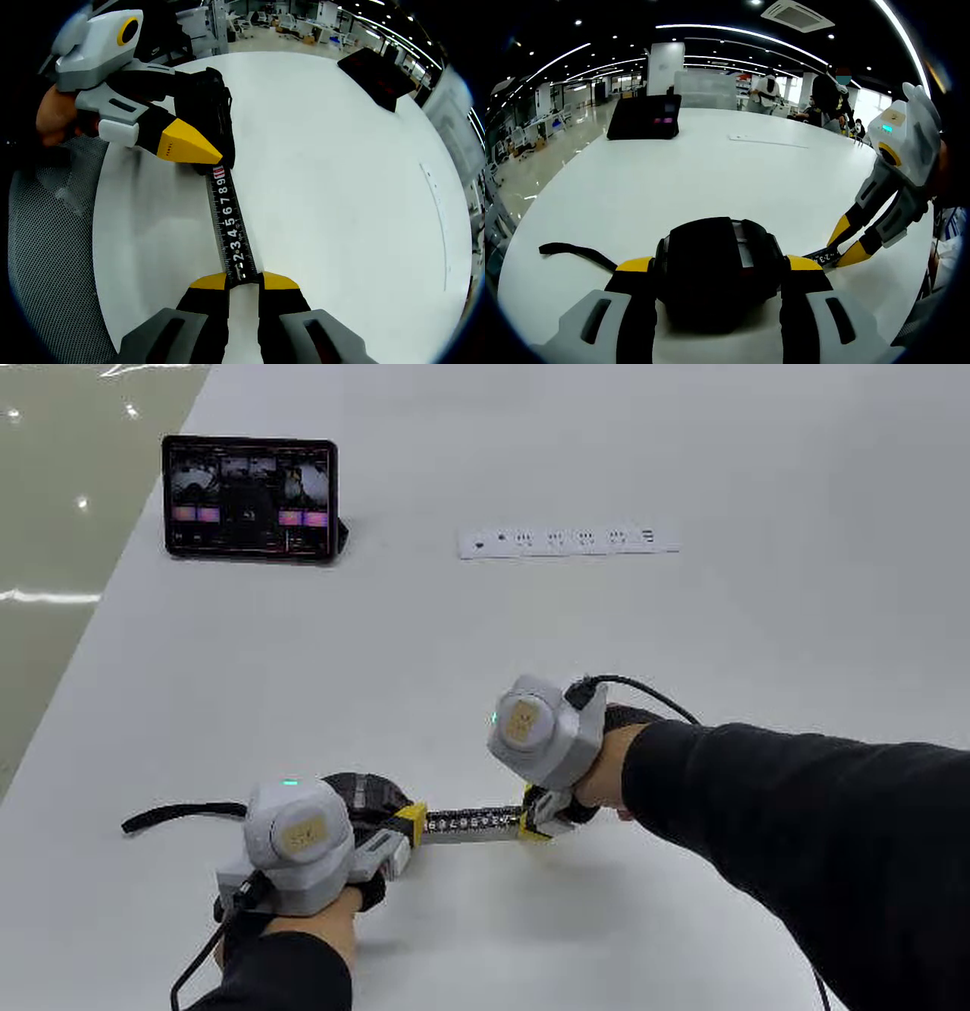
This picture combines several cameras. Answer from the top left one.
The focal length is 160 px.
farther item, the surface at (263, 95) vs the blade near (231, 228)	the surface at (263, 95)
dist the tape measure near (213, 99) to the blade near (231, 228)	11 centimetres
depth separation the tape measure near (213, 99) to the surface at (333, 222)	2 centimetres
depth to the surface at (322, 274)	12 centimetres
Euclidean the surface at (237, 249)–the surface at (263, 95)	23 centimetres
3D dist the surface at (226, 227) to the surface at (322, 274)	10 centimetres
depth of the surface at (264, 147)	18 centimetres
